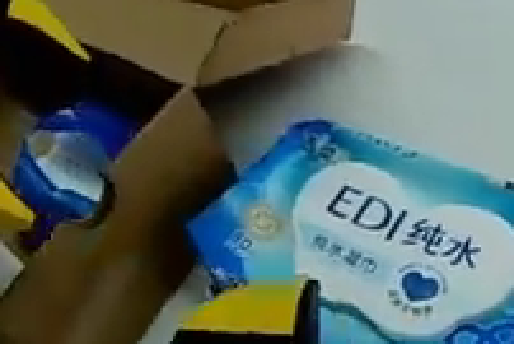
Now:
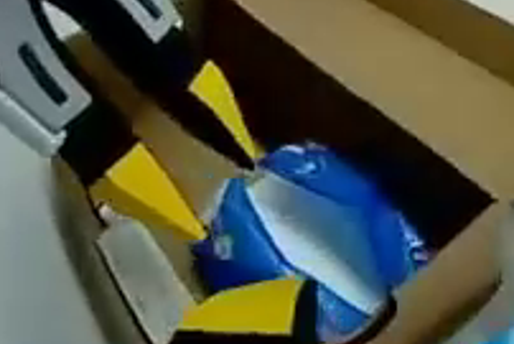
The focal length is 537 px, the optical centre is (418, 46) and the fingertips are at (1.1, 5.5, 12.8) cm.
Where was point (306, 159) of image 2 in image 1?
[72, 112]
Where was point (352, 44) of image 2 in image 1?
[105, 18]
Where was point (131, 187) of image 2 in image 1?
out of view
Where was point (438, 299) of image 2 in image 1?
[151, 173]
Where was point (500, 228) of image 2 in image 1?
[214, 118]
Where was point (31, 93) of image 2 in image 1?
out of view
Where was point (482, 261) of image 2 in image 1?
[192, 142]
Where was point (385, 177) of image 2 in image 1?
[137, 109]
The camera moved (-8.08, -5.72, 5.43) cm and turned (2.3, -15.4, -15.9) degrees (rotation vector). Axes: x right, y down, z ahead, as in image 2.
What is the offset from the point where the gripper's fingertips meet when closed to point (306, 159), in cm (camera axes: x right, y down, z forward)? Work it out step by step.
In image 1: (72, 112)
Lens distortion: too large to triangulate
Estimated depth ≈ 27.6 cm
Right of the camera ≈ -5.9 cm
Down from the camera ≈ 5.9 cm
From the fingertips = (right, down, depth) - fingertips = (-5.9, 5.9, 27.6) - (1.1, 5.5, 12.8) = (-7.0, 0.4, 14.8) cm
Between the fingers? no
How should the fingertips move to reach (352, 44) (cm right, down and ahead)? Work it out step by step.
In image 1: (105, 18)
Lens distortion: too large to triangulate
Estimated depth ≈ 36.2 cm
Right of the camera = (x - centre x) * depth / focal length = (352 - 418) * 36.2 / 537 = -4.4 cm
Down from the camera = (y - centre y) * depth / focal length = (44 - 46) * 36.2 / 537 = -0.1 cm
From the fingertips = (right, down, depth) - fingertips = (-4.4, -0.1, 36.2) - (1.1, 5.5, 12.8) = (-5.5, -5.6, 23.4) cm
Between the fingers? no
